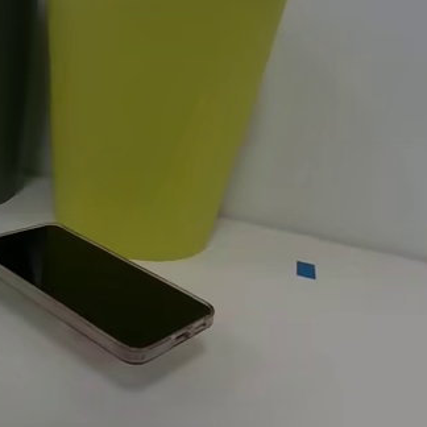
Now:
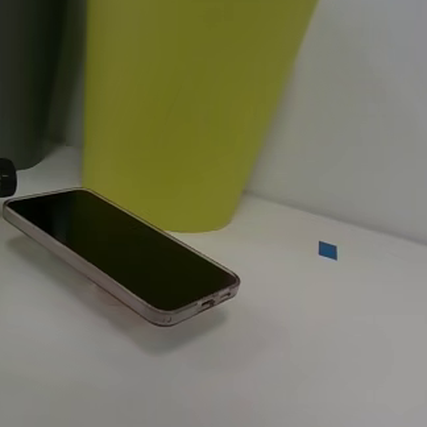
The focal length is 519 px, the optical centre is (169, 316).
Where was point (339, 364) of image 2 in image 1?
[321, 389]
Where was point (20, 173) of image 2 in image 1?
out of view
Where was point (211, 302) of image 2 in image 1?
[186, 335]
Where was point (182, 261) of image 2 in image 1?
[155, 294]
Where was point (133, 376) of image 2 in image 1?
[108, 417]
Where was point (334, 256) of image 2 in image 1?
[312, 275]
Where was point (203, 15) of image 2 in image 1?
[163, 46]
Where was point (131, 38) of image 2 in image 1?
[93, 72]
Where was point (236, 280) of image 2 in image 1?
[210, 309]
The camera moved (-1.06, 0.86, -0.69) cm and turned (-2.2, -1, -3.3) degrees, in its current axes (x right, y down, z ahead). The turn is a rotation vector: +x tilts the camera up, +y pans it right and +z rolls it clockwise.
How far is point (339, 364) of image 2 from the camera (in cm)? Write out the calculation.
Match in image 1: (321, 389)
Lens distortion: small
Without the rotation = (321, 389) rotated by (2.2, 1, 3.3) degrees = (326, 378)
Shift in y = 378 - 364 = 14 px
Pixels from centre = 378 - 316 = 62 px
Depth = (focal length * move down - pixels from centre * move ahead) / shift = (519 * 0.86 - 62 * (-0.69)) / 14 = (446.34 - (-42.78)) / 14 = 489.12 / 14 = 34.9 cm
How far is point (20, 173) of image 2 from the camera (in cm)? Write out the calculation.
Match in image 1: out of view, so can't triangulate
Estimated depth ≈ 51.7 cm
